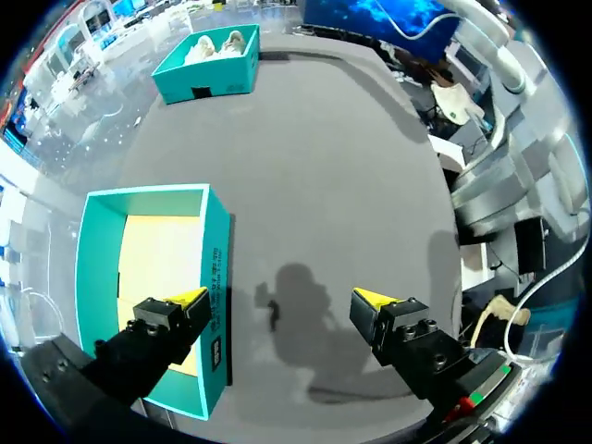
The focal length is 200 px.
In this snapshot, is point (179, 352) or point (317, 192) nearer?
point (179, 352)

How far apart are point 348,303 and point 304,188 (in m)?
0.258

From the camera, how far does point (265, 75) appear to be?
53.3cm

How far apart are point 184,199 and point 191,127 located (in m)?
0.297

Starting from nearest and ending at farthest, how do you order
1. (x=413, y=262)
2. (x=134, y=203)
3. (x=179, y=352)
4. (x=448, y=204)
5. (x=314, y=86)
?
(x=179, y=352) < (x=134, y=203) < (x=413, y=262) < (x=448, y=204) < (x=314, y=86)

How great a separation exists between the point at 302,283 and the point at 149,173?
1.514 ft

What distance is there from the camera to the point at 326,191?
41.8cm

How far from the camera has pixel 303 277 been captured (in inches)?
14.36

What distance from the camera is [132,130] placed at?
0.441m

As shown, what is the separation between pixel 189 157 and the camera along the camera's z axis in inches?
16.57

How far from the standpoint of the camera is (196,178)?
407 mm

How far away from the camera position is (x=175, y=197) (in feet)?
0.906

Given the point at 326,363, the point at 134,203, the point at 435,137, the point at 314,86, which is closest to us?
the point at 134,203

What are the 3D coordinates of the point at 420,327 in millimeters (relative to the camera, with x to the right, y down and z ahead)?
(57, 47, 62)

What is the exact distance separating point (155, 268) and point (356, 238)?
17.01 inches

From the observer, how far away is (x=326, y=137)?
463 millimetres

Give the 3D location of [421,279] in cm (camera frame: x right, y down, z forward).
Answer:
(31.4, 13.9, 37.6)

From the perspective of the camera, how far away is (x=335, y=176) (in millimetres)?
431

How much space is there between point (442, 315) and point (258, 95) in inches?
31.91

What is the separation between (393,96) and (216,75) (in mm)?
622

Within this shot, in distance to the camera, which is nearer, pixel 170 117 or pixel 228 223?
pixel 228 223

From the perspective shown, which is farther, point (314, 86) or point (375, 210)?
point (314, 86)

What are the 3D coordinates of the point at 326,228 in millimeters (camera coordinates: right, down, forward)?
(74, 15, 394)
